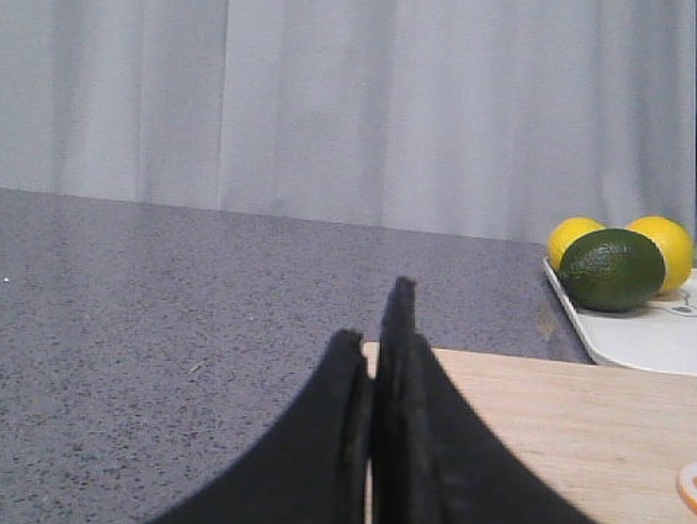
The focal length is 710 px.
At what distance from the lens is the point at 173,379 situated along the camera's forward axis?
0.404m

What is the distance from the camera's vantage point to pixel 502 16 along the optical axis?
727mm

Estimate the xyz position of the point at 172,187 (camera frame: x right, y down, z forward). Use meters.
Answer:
(-0.197, -0.085, 0.811)

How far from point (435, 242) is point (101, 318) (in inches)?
14.96

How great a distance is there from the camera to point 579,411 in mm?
365

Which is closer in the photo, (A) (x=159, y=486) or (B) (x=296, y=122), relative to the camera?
(A) (x=159, y=486)

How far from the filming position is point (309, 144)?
786 millimetres

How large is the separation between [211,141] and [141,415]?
1.573ft

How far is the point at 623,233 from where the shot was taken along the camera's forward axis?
0.554 meters

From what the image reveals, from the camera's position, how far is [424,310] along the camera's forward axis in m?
0.541

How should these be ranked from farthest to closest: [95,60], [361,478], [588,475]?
1. [95,60]
2. [588,475]
3. [361,478]

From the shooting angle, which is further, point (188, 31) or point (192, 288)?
point (188, 31)

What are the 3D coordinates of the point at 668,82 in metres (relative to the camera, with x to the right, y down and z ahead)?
(0.327, -0.184, 0.709)

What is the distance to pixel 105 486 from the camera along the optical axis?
0.307 meters

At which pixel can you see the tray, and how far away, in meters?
(661, 342), 0.506 meters

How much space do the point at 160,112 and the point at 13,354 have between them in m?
0.423

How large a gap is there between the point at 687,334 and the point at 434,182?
0.332m

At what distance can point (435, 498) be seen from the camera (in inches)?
2.88
